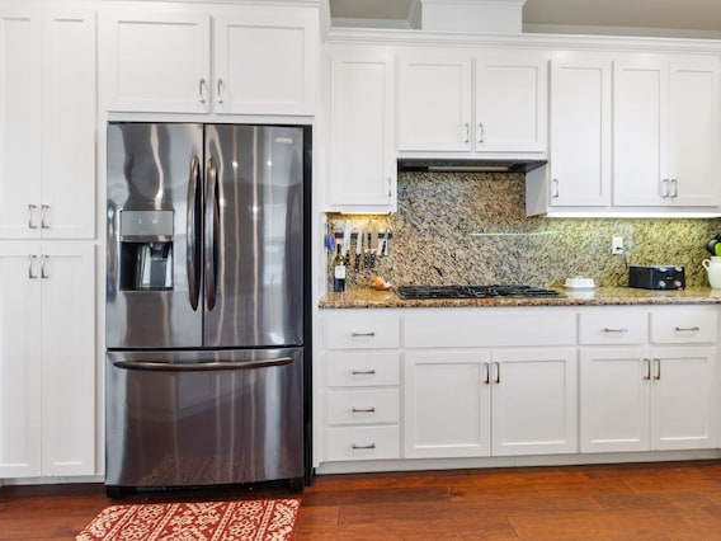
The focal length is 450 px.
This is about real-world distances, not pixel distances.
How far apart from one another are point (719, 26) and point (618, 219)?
1.46 m

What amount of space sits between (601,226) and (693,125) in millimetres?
761

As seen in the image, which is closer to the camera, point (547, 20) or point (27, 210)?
point (27, 210)

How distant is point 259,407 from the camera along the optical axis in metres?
2.13

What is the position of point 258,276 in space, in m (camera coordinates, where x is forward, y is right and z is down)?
(2.11, -0.47, 0.03)

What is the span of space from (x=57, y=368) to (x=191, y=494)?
864 mm

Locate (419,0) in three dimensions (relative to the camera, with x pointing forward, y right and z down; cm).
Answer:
(262, 35, -158)

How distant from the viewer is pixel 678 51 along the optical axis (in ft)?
8.37

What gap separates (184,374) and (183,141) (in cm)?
107

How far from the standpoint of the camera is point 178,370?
2.08m

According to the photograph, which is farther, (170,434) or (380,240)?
(380,240)

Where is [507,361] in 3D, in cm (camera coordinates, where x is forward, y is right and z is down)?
(227, 75, 46)

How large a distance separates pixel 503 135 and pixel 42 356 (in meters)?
2.62

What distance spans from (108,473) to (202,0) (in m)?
2.25

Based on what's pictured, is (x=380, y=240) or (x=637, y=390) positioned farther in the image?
(x=380, y=240)

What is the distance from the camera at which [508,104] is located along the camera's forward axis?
253cm

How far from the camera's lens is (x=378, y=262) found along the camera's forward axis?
2.90m

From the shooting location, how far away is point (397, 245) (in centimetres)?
290

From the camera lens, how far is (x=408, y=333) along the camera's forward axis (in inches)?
89.3

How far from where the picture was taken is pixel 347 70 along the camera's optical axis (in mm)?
2510

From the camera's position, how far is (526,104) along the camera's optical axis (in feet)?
8.32
